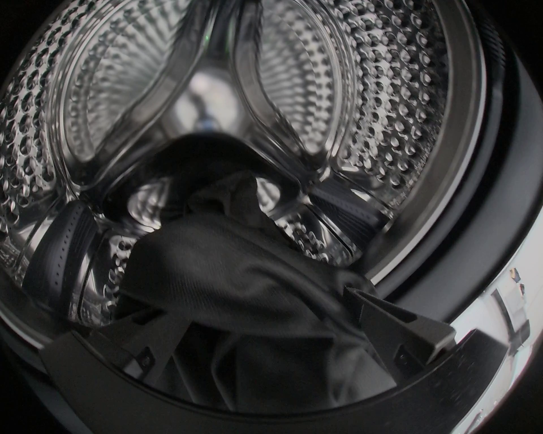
Distance, pixel (354, 213) to pixel (174, 163) (centimeters)? No need to be exact.

roughly 27 centimeters

From this vantage point, how far off is pixel (270, 154) (centimeters)? No need to be exact.

roughly 23 centimeters

what's the real distance pixel (161, 133) to pixel (248, 148)
Measure in centimeters. No need to be exact.

roughly 12 centimeters

Pixel (321, 155) or pixel (161, 133): which one is farther away from the camera?

pixel (321, 155)

What's the straight distance from pixel (179, 132) over to pixel (270, 154) (centimeters)? No need to be exact.

roughly 14 centimeters

